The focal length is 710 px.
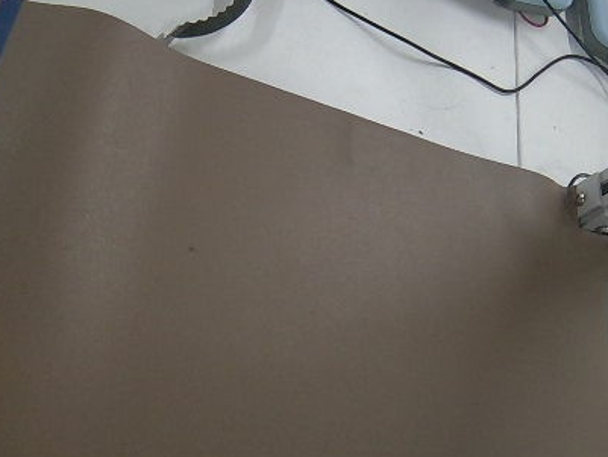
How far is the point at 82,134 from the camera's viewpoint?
36.4cm

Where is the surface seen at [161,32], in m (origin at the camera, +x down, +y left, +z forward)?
(-0.147, 0.107, 0.537)

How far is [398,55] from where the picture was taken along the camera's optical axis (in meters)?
0.627

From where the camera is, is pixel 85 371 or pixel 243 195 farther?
pixel 243 195

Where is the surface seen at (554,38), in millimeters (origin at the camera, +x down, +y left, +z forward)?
(-195, -257, 723)

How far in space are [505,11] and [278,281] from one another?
0.471 m

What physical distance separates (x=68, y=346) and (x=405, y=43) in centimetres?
43.3

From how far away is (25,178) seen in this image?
34.4 centimetres

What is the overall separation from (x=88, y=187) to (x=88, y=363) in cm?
8.8

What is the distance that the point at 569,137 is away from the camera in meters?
0.669

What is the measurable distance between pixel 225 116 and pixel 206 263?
0.298ft

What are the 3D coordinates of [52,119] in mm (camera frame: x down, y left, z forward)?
(-55, 127, 361)

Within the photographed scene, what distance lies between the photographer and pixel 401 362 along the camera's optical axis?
0.380 m

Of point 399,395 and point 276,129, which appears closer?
point 399,395

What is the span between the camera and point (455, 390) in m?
0.386

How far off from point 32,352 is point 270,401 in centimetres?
11.2

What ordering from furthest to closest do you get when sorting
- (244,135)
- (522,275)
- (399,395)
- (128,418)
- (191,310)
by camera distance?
1. (522,275)
2. (244,135)
3. (399,395)
4. (191,310)
5. (128,418)

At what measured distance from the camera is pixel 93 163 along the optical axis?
360mm

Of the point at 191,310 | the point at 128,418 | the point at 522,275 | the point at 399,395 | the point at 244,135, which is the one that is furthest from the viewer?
the point at 522,275

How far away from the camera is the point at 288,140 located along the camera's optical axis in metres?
0.411

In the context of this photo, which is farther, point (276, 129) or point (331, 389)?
point (276, 129)

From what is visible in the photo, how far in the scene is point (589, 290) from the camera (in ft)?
1.488

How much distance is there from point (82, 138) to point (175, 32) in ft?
0.649
